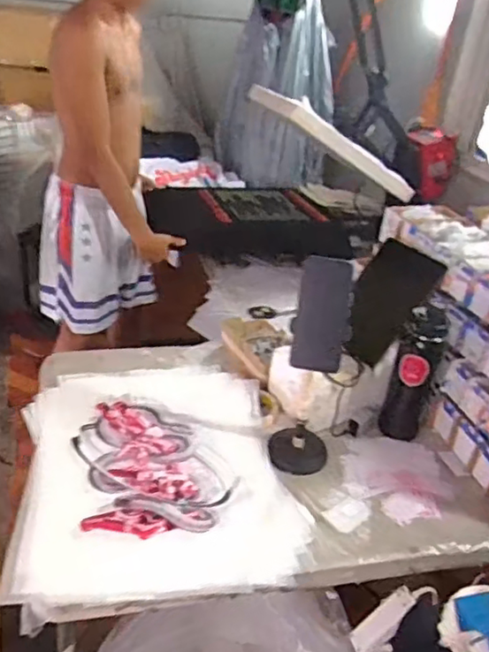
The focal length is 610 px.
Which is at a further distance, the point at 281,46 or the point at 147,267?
the point at 281,46

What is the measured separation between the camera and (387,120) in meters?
2.024

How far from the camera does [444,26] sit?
87.00 inches

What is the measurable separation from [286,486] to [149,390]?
335mm

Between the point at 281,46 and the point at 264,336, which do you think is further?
the point at 281,46

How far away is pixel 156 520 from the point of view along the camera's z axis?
36.91 inches

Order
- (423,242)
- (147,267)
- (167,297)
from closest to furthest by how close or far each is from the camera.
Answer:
(423,242) < (147,267) < (167,297)

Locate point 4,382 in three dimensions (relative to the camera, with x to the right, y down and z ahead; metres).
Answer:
(-1.063, 0.249, 2.708)

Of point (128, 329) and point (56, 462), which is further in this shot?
point (128, 329)

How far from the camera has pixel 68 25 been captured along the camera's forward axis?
1.503 meters

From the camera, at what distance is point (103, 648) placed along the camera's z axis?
3.684 feet

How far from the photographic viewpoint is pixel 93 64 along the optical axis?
152.8 cm

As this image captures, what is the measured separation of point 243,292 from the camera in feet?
5.740

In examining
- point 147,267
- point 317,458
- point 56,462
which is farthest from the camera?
point 147,267

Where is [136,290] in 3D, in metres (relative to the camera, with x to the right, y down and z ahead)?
(-0.360, -0.119, 2.032)

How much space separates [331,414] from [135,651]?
0.559 metres

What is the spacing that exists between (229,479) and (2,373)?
199.6 centimetres

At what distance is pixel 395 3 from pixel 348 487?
2193 millimetres

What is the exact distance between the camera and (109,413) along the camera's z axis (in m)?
1.156

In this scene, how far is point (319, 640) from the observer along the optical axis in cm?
115.3

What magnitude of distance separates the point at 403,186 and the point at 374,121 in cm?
30.4

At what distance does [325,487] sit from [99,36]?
120.3 cm

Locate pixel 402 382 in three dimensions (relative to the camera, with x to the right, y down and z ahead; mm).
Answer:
(296, 105, 1153)
